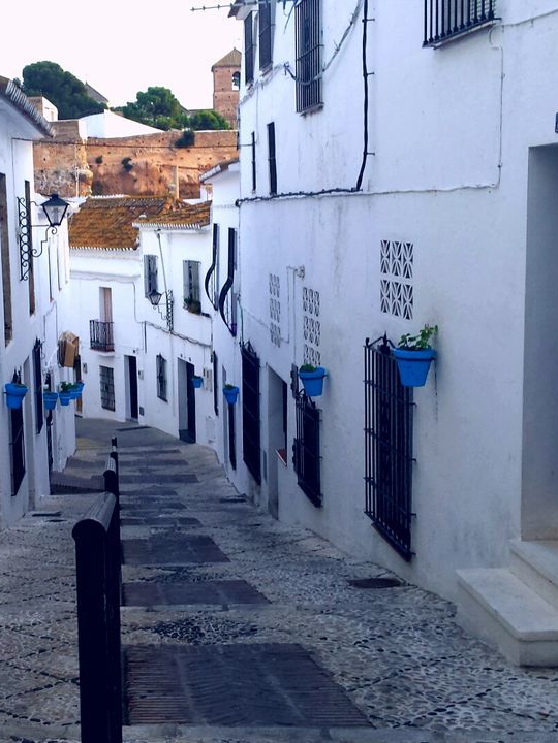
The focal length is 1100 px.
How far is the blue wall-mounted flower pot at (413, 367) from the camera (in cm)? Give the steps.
Opposite edges: (392, 353), (436, 353)
True span ≈ 26.8 cm
Span in the image = 436 - 392 = 44 px
Depth = focal length * true span / span in the image = 1100 * 26.8 / 44 = 670.0 cm
